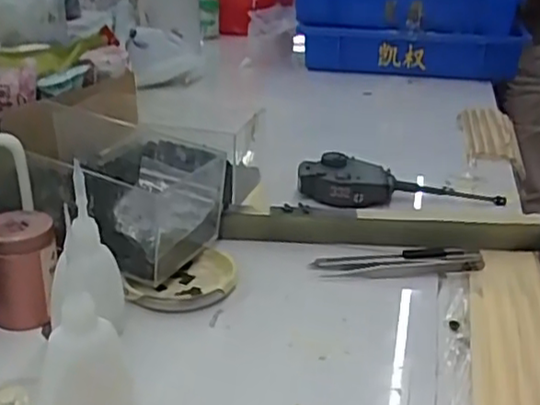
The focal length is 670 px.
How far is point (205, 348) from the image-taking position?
0.419 m

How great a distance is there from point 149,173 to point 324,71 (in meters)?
0.667

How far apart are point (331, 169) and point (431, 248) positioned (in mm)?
133

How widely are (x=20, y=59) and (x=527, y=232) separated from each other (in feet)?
1.525

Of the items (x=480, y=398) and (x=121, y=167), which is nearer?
(x=480, y=398)

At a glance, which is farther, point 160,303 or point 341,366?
point 160,303

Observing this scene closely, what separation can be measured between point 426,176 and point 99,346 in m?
1.044

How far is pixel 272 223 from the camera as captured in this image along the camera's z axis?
1.774 ft

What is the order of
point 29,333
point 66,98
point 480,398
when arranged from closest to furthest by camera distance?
point 480,398 < point 29,333 < point 66,98

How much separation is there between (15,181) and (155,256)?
10.8 cm

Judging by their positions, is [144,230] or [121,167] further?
[121,167]

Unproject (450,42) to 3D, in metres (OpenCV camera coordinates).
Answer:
(0.290, -0.256, 1.081)

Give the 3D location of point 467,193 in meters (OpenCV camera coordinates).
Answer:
(0.187, -0.008, 0.636)

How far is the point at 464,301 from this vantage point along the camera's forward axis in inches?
18.27

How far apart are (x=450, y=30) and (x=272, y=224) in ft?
2.048

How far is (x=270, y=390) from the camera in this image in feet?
1.245

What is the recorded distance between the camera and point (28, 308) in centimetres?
43.0

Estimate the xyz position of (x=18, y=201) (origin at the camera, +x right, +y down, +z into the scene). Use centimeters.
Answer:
(-17.4, -0.1, 46.8)

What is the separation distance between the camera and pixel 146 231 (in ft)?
1.523

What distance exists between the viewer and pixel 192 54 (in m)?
0.993

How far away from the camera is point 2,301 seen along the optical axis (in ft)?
1.408

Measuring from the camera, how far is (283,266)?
513mm

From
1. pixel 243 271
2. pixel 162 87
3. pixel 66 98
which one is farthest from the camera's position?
pixel 162 87
